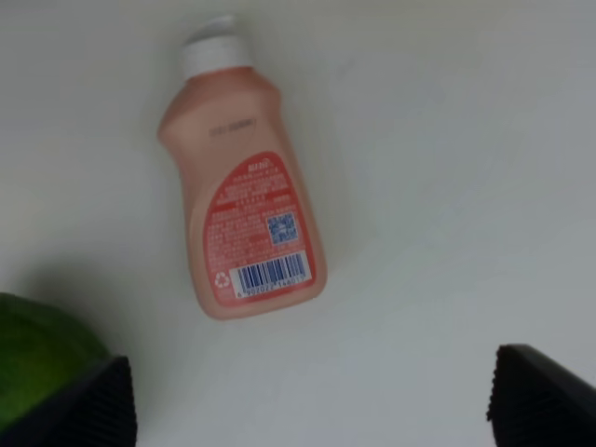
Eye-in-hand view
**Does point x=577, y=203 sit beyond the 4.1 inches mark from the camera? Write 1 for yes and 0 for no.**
1

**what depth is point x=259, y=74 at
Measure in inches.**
8.5

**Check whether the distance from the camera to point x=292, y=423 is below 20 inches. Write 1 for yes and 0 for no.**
1

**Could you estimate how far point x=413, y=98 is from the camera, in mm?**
241

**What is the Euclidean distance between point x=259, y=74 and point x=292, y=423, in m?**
0.149

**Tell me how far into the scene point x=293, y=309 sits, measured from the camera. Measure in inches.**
9.7

